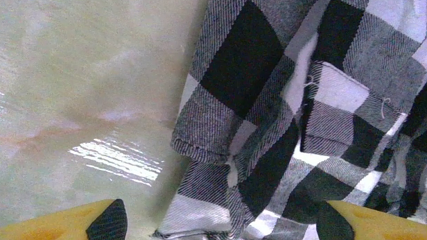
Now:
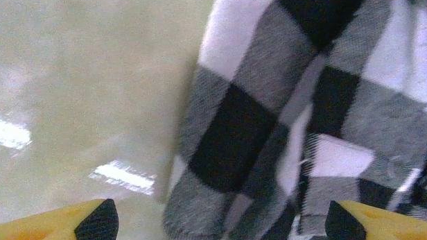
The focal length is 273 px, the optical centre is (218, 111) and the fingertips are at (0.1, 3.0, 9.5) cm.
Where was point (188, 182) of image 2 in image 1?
[199, 98]
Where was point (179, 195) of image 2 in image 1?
[191, 110]
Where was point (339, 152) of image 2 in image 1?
[340, 82]
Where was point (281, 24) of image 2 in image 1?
out of view
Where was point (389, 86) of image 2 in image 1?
[389, 22]
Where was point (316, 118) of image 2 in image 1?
[321, 46]
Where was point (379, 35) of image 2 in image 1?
out of view
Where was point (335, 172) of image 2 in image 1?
[334, 102]
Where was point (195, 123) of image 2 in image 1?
[209, 42]
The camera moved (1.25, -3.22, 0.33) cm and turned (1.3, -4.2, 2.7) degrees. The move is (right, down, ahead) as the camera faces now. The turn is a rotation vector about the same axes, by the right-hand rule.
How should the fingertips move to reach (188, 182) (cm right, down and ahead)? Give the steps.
In image 1: (199, 98)
Lens distortion: small
Without the rotation = (199, 98) rotated by (-1.3, 4.2, -2.7) degrees = (219, 105)
Shift in y = 105 - 182 = -77 px
Pixels from centre = 105 - 111 = -6 px
Depth = (focal length * move down - pixels from centre * move ahead) / shift = (273 * (-3.22) - (-6) * 0.33) / (-77) = (-879.06 - (-1.98)) / (-77) = -877.08 / (-77) = 11.4 cm
Right of the camera = (x - centre x) * depth / focal length = (188 - 218) * 11.4 / 273 = -1.3 cm
Down from the camera = (y - centre y) * depth / focal length = (182 - 111) * 11.4 / 273 = 3.0 cm
Offset = (right, down, depth) - fingertips = (-1.3, 3.0, 11.4) - (0.1, 3.0, 9.5) = (-1.4, 0.0, 1.9) cm
Would the fingertips close on that exact spot? no
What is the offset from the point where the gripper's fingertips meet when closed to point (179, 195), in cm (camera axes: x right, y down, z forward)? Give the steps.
In image 1: (191, 110)
Lens distortion: small
Without the rotation = (191, 110) rotated by (-1.3, 4.2, -2.7) degrees = (211, 117)
Shift in y = 117 - 195 = -78 px
Pixels from centre = 117 - 111 = 6 px
Depth = (focal length * move down - pixels from centre * move ahead) / shift = (273 * (-3.22) - 6 * 0.33) / (-78) = (-879.06 - 1.98) / (-78) = -881.04 / (-78) = 11.3 cm
Right of the camera = (x - centre x) * depth / focal length = (179 - 218) * 11.3 / 273 = -1.6 cm
Down from the camera = (y - centre y) * depth / focal length = (195 - 111) * 11.3 / 273 = 3.5 cm
Offset = (right, down, depth) - fingertips = (-1.6, 3.5, 11.3) - (0.1, 3.0, 9.5) = (-1.7, 0.5, 1.8) cm
Would the fingertips close on that exact spot? maybe
